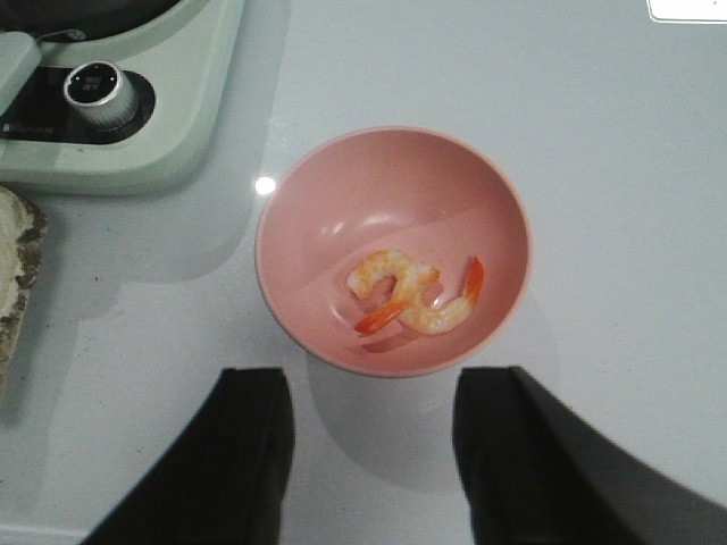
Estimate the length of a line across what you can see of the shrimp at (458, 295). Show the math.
True span ≈ 4.5 cm
Opposite edges: (414, 328), (483, 278)
Span in pixels = √((483 - 414)² + (328 - 278)²) = 85 px
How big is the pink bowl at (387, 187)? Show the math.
True span ≈ 13.2 cm
Opposite edges: (256, 252), (529, 252)
Span in pixels = 529 - 256 = 273 px
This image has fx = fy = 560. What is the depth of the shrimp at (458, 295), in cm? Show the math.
Distance = focal length × true span / span in pixels = 560 × 4.5 / 85 = 29.6 cm
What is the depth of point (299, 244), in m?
0.302
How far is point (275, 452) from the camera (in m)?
0.096
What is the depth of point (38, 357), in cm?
32.0
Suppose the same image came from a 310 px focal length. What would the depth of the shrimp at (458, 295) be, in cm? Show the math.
Distance = focal length × true span / span in pixels = 310 × 4.5 / 85 = 16.4 cm
